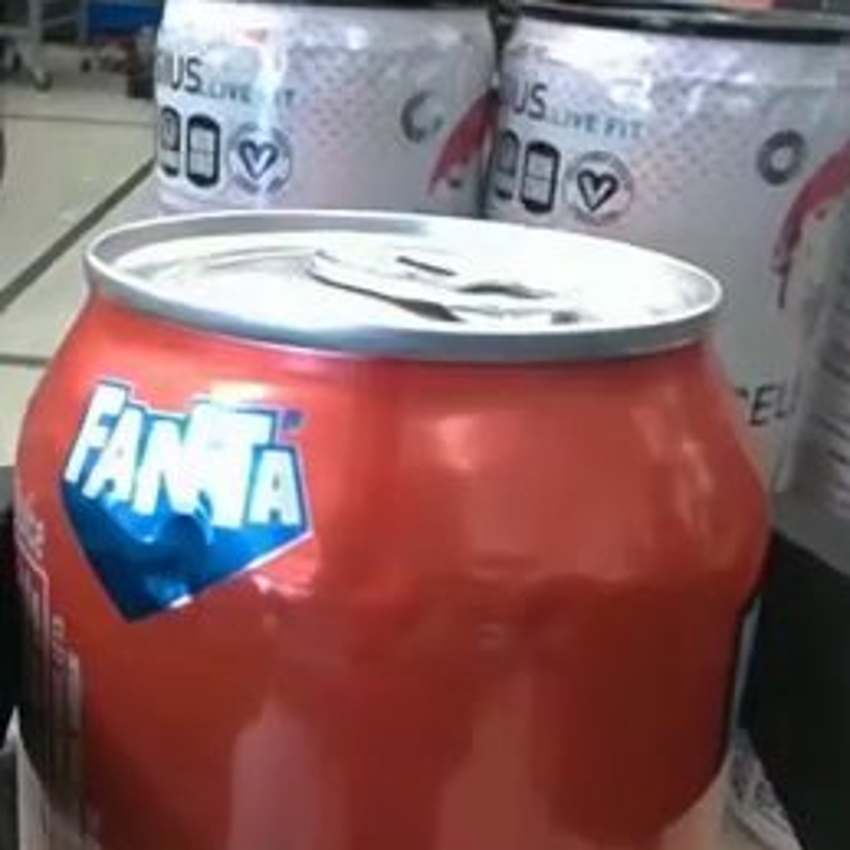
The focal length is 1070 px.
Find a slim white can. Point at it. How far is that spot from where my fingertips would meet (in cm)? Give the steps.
Where the fingertips would meet: at (370, 517), depth ≈ 11.0 cm
Slim white can: at (323, 73), depth ≈ 15.5 cm
Forward = object depth - fingertip depth = 15.5 - 11.0 = 4.5 cm
Right of the fingertips ≈ -0.3 cm
Down from the fingertips ≈ -5.7 cm
Total distance = √(forward² + right² + down²) = √(4.5² + (-0.3)² + (-5.7)²) = 7.3 cm
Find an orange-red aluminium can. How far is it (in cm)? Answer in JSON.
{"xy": [388, 507], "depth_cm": 6.8}
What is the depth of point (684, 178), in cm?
15.2
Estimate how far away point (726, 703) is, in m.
0.083
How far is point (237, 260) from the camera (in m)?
0.087
